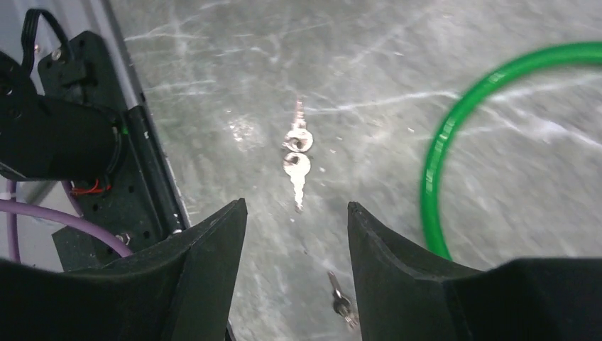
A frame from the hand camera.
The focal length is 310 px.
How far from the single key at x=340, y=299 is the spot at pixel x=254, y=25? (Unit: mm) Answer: It's about 221mm.
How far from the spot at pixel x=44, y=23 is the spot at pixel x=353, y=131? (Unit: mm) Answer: It's about 320mm.
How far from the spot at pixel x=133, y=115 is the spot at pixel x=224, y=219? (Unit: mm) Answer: It's about 203mm.
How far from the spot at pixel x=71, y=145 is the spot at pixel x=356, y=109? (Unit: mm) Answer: It's about 204mm.
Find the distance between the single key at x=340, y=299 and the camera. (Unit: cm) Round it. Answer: About 22cm.
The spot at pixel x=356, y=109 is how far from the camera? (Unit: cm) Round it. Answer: I'd estimate 22cm.
